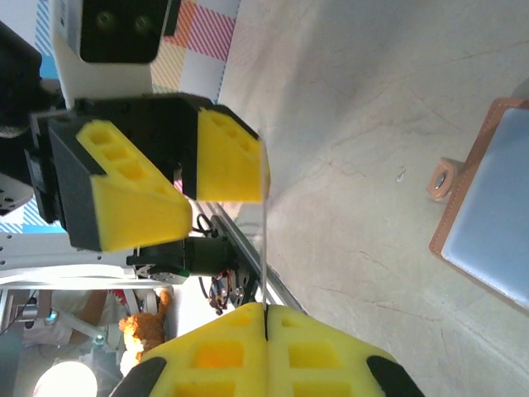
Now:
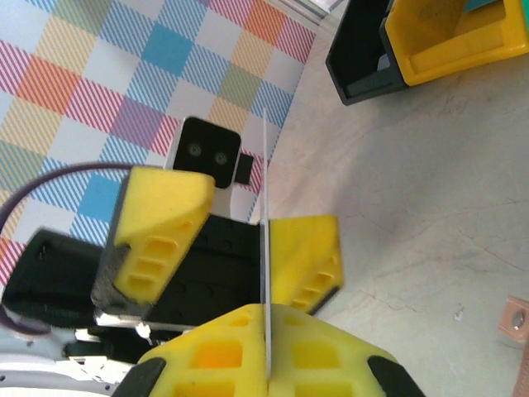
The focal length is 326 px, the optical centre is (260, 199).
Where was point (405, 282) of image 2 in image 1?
[358, 148]
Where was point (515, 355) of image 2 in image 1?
[439, 209]
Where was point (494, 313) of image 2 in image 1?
[430, 174]
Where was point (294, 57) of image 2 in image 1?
out of view
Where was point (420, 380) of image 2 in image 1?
[362, 234]
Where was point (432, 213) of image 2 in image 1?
[390, 74]
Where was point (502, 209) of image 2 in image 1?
[456, 65]
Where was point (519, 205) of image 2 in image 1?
[473, 60]
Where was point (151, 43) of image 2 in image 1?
out of view
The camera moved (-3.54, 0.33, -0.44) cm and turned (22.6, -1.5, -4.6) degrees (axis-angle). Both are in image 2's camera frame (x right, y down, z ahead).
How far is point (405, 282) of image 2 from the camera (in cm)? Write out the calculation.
Same point in image 1: (358, 148)
Lens distortion: small
Without the rotation = (358, 148) rotated by (-22.6, 1.5, 4.6) degrees = (368, 287)
Shift in x = 368 - 405 = -37 px
Pixels from centre = 368 - 260 = 108 px
Depth = (focal length * move right - pixels from centre * move ahead) / shift = (326 * (-3.54) - 108 * (-0.44)) / (-37) = (-1154.04 - (-47.52)) / (-37) = -1106.52 / (-37) = 29.9 cm
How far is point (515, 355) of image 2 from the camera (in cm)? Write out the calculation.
Same point in image 1: (439, 209)
Lens distortion: small
Without the rotation = (439, 209) rotated by (-22.6, 1.5, 4.6) degrees = (463, 365)
Shift in x = 463 - 515 = -52 px
Pixels from centre = 463 - 260 = 203 px
Depth = (focal length * move right - pixels from centre * move ahead) / shift = (326 * (-3.54) - 203 * (-0.44)) / (-52) = (-1154.04 - (-89.32)) / (-52) = -1064.72 / (-52) = 20.5 cm
